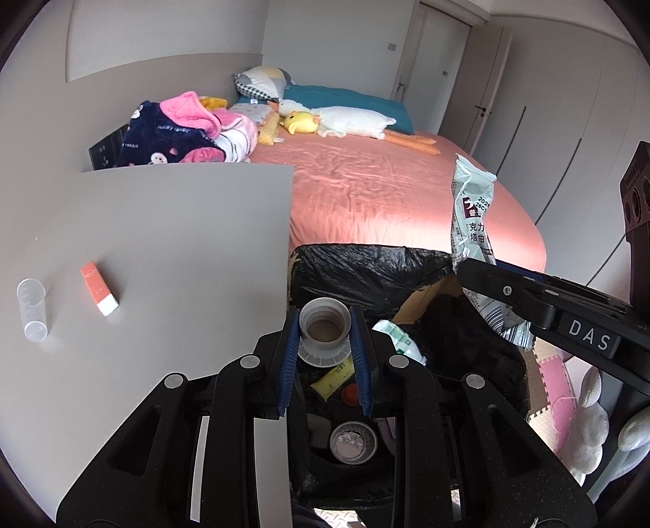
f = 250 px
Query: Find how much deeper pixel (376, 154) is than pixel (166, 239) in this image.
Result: 103.9 centimetres
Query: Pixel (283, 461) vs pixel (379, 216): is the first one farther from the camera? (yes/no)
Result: no
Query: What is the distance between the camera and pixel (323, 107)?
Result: 148.5 centimetres
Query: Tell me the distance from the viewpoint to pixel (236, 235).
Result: 26.4 centimetres
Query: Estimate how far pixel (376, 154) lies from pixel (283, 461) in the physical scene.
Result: 139.1 centimetres
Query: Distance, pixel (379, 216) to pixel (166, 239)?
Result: 74.6 centimetres
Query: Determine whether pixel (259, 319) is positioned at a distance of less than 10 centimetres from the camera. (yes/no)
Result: no
